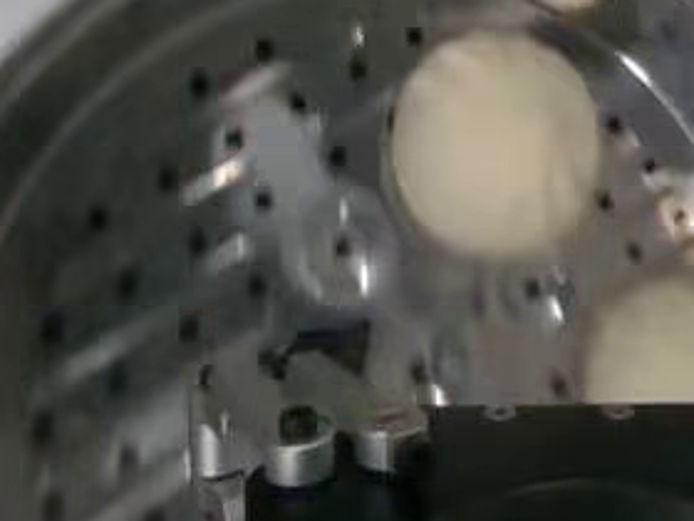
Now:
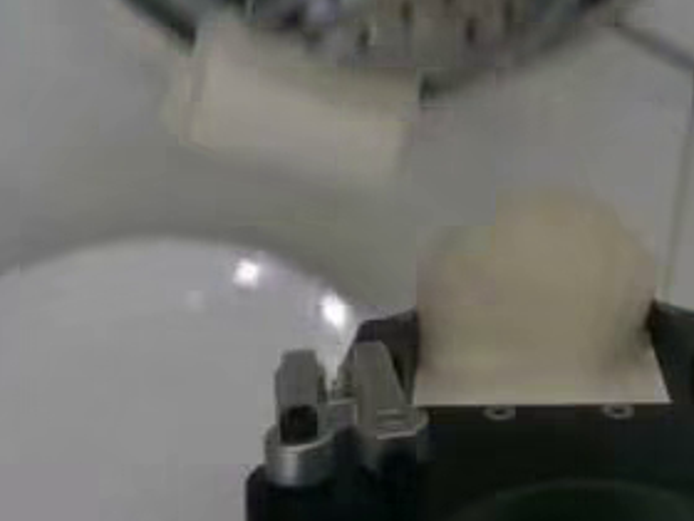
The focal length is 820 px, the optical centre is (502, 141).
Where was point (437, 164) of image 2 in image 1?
out of view
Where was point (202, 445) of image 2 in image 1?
out of view
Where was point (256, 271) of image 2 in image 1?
out of view
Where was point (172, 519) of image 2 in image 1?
out of view
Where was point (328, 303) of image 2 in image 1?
out of view
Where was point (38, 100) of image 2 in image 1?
out of view
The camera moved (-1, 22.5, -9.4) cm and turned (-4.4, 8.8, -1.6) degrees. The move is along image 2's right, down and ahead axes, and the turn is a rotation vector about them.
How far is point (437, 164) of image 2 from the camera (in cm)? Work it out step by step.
Match in image 1: out of view, so can't triangulate
Depth ≈ 54.2 cm
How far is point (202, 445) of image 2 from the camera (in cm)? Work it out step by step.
Match in image 1: out of view, so can't triangulate
Depth ≈ 46.2 cm
